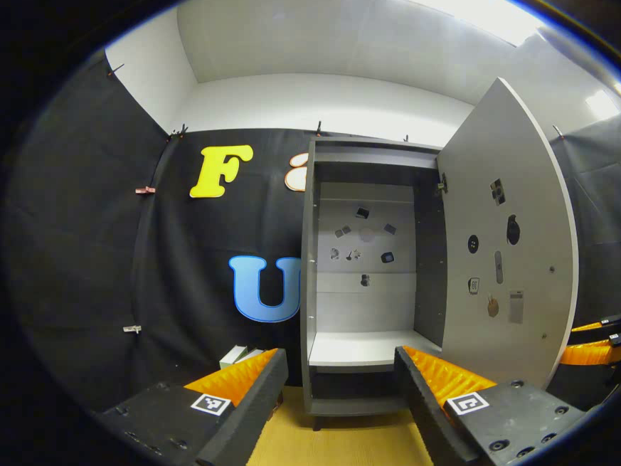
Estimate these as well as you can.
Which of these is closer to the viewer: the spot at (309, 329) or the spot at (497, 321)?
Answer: I'd say the spot at (497, 321).
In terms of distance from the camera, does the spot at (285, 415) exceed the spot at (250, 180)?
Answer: no
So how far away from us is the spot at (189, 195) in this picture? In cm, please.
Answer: It's about 95.6 centimeters away.
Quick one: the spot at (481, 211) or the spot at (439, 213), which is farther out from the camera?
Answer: My answer is the spot at (439, 213).
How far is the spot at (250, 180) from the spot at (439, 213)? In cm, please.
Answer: Somewhere around 79.9 centimeters.
